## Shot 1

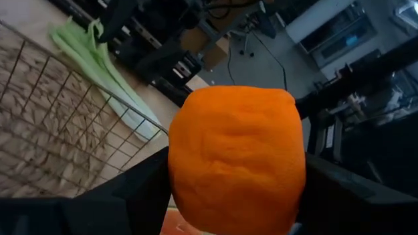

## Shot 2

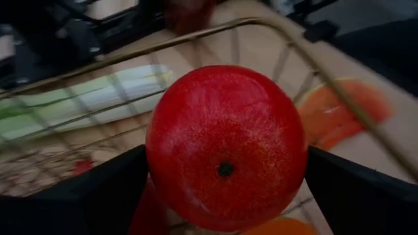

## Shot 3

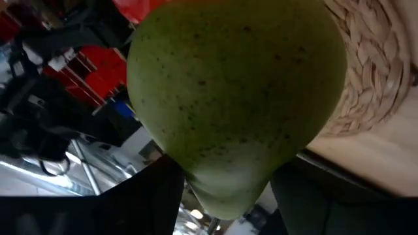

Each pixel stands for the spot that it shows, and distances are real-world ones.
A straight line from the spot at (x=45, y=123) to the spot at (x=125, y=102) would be 4.60 m long.
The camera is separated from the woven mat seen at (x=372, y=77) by 0.24 m.
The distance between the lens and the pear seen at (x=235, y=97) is 0.06 m.
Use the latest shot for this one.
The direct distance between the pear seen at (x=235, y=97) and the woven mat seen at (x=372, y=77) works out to 0.26 m.
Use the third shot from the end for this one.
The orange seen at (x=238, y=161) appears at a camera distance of 0.08 m.
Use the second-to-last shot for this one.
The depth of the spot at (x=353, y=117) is 0.23 m.
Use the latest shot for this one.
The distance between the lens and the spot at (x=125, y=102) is 4.60 m.
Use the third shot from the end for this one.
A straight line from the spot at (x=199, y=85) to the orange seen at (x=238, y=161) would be 0.64 m long.
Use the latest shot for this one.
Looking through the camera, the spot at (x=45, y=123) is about 0.30 m away.
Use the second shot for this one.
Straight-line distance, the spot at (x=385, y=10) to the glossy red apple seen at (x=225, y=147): 2.23 m.
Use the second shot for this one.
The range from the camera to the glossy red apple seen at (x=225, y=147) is 0.08 m.
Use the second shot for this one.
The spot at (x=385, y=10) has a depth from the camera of 1.63 m.
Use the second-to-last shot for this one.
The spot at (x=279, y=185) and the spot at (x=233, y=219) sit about 0.02 m from each other.
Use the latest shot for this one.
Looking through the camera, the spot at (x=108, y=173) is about 5.09 m away.
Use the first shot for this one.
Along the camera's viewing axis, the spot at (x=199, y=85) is 0.71 m out.
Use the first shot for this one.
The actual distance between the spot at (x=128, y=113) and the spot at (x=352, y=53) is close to 5.70 m.
